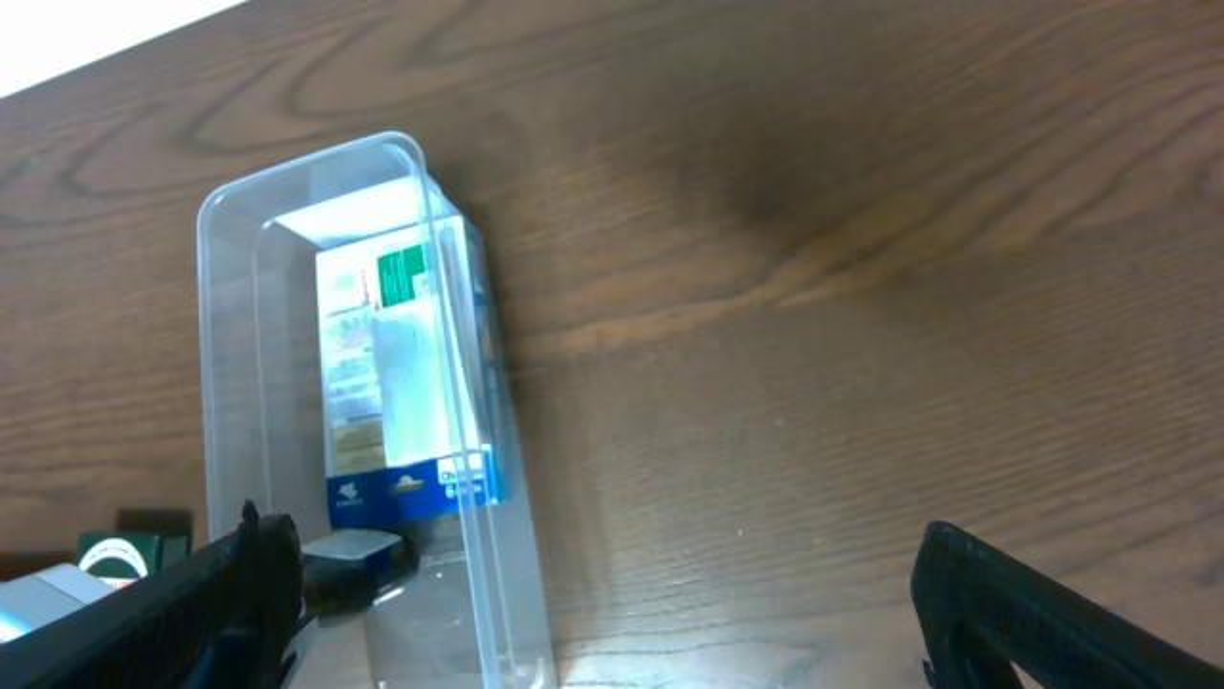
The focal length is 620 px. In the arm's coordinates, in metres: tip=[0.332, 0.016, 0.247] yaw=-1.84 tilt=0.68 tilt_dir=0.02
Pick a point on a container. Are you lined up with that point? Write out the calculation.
Container: at (456, 628)
Going straight down, the gripper lands at: (712, 505)
Error right in the image ≈ -0.147 m
Error up in the image ≈ -0.072 m
Image right, in the arm's axes = (cos(yaw), sin(yaw)) = (cos(-1.84), sin(-1.84)) = (-0.266, -0.964)
Image up, in the arm's axes = (-sin(yaw), cos(yaw)) = (0.964, -0.266)
Move = error right × image right + error up × image up = -0.147 × (-0.266, -0.964) + (-0.072) × (0.964, -0.266) = (-0.030, 0.161) m
Goal = tip + move = (0.332, 0.016) + (-0.030, 0.161) = (0.302, 0.177) m
Length of the move = √((-0.030)² + 0.161²) = 0.164 m
Lined up (within 0.02 m)? 0.164 ≥ 0.02, so no
